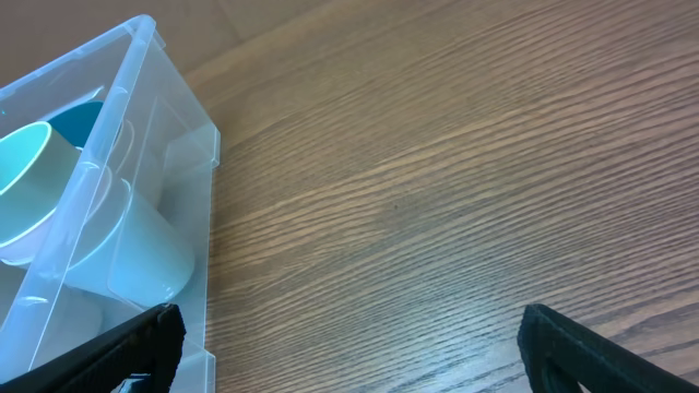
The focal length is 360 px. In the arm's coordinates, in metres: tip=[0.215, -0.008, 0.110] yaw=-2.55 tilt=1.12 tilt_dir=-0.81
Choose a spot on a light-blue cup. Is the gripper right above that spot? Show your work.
Light-blue cup: pixel (39, 157)
Spot straight below the gripper: below the image
Error right in the image ≈ -0.163 m
Error up in the image ≈ 0.095 m
Image right, in the arm's axes = (cos(yaw), sin(yaw)) = (cos(-2.55), sin(-2.55)) = (-0.830, -0.558)
Image up, in the arm's axes = (-sin(yaw), cos(yaw)) = (0.558, -0.830)
Move = error right × image right + error up × image up = -0.163 × (-0.830, -0.558) + 0.095 × (0.558, -0.830) = (0.188, 0.012) m
Target = tip + move = (0.215, -0.008) + (0.188, 0.012) = (0.403, 0.004) m
Distance to move = √(0.188² + 0.012²) = 0.188 m
Lined up (within 0.02 m)? 0.188 ≥ 0.02, so no
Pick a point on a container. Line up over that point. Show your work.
Container: pixel (120, 72)
Spot straight below the gripper: below the image
Error right in the image ≈ -0.175 m
Error up in the image ≈ 0.197 m
Image right, in the arm's axes = (cos(yaw), sin(yaw)) = (cos(-2.55), sin(-2.55)) = (-0.830, -0.558)
Image up, in the arm's axes = (-sin(yaw), cos(yaw)) = (0.558, -0.830)
Move = error right × image right + error up × image up = -0.175 × (-0.830, -0.558) + 0.197 × (0.558, -0.830) = (0.255, -0.066) m
Target = tip + move = (0.215, -0.008) + (0.255, -0.066) = (0.470, -0.074) m
Distance to move = √(0.255² + (-0.066)²) = 0.263 m
Lined up before the move (within 0.02 m)? 0.263 ≥ 0.02, so no
